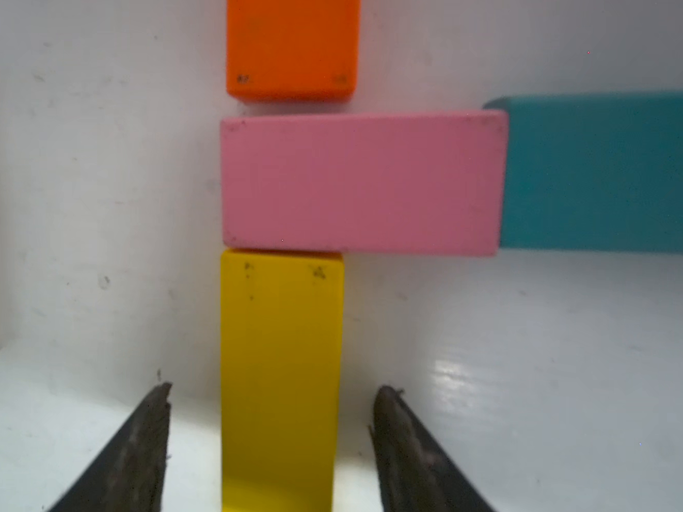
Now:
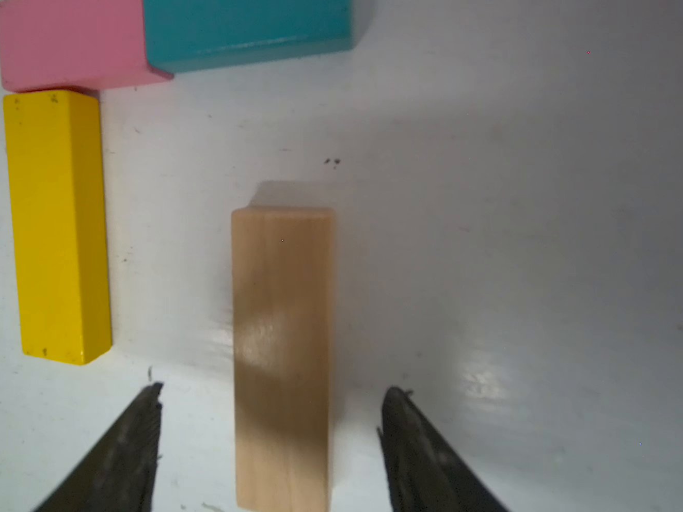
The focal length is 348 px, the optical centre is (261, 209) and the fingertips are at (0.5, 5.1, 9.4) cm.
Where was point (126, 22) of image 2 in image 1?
[467, 187]
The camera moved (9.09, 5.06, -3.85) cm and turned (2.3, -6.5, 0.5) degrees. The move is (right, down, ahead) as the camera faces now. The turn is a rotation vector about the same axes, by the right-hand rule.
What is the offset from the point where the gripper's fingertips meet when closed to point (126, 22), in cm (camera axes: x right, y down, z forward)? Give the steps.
Same point in image 1: (467, 187)
Lens distortion: small
With the camera's turn undone = (467, 187) rotated by (-2.3, 6.5, -0.5) degrees = (524, 198)
Shift in x = 524 - 126 = 398 px
Pixels from centre = 524 - 261 = 263 px
Depth = (focal length · move right - pixels from centre · move ahead) / shift = (348 · 9.09 - 263 · (-3.85)) / 398 = (3163.32 - (-1012.55)) / 398 = 4175.87 / 398 = 10.5 cm
Right of the camera ≈ -4.1 cm
Down from the camera ≈ -5.3 cm
From the fingertips = (right, down, depth) - fingertips = (-4.1, -5.3, 10.5) - (0.5, 5.1, 9.4) = (-4.6, -10.4, 1.1) cm
Between the fingers? no
